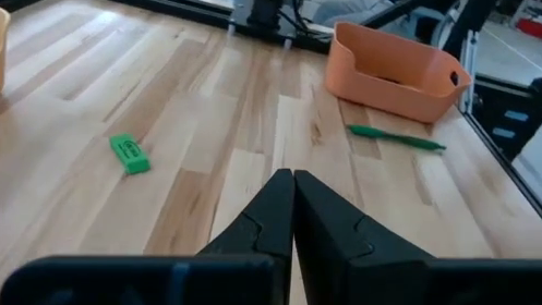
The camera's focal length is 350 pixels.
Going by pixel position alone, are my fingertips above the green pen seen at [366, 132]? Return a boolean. false
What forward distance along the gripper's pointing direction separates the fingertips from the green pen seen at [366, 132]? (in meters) 0.330
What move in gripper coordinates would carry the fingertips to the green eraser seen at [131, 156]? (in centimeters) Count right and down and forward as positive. (-13.3, 7.9, 19.3)
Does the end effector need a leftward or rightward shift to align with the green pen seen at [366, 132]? right
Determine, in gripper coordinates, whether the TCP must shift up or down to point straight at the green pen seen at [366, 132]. down
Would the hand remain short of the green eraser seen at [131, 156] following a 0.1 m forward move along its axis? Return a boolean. true
